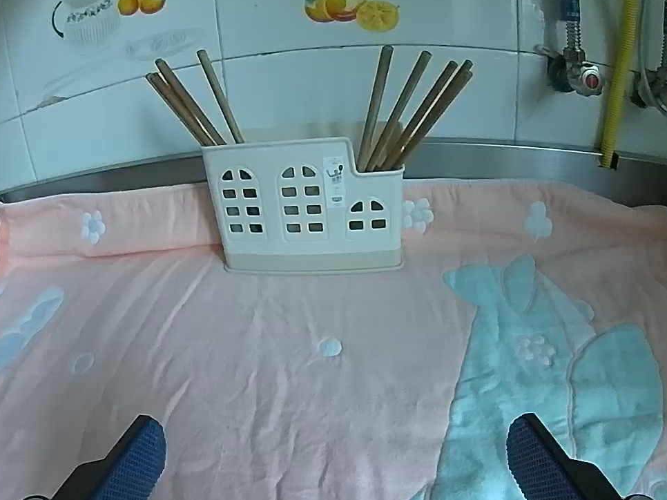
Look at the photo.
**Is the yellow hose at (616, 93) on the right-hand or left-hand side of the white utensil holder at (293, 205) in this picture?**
Right.

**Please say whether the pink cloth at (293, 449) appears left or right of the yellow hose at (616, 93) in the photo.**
Left.

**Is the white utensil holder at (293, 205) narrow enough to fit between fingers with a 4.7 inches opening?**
Nope.

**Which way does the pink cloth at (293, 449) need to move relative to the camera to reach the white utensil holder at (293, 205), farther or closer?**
Farther.

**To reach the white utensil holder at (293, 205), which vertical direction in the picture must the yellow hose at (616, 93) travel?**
Down.

